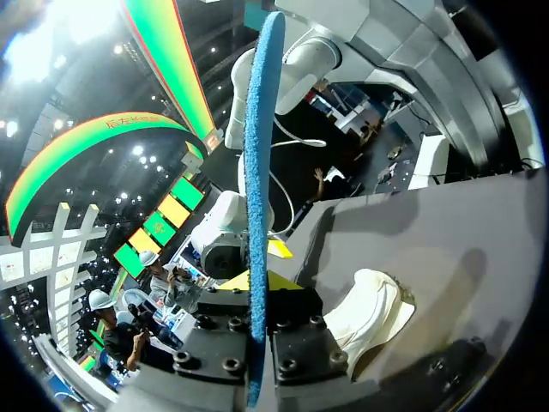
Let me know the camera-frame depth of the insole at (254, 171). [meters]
Looks like 0.067 m.
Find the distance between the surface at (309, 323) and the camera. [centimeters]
6.6 cm or so.
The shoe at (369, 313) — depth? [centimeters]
Roughly 17.8 cm.
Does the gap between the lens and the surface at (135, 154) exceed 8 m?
Nope.
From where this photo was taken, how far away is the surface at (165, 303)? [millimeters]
Around 1473 mm.
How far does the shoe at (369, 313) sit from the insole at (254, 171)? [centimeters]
Around 23.3 cm.
